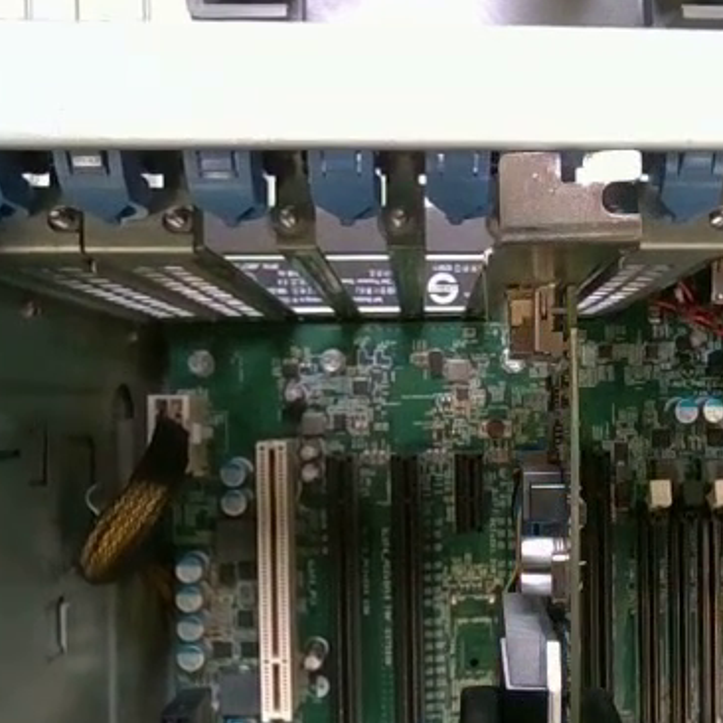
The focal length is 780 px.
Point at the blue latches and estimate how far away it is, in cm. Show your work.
Pixel: (218, 180)
Edge pixels: (188, 187), (261, 187)
Apparent span = 261 − 188 = 73 px
Real span ≈ 1.2 cm
Depth = focal length × real span ÷ apparent span = 780 × 1.2 ÷ 73 = 12.8 cm
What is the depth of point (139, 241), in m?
0.14
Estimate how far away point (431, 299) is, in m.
0.22
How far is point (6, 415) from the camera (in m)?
0.17
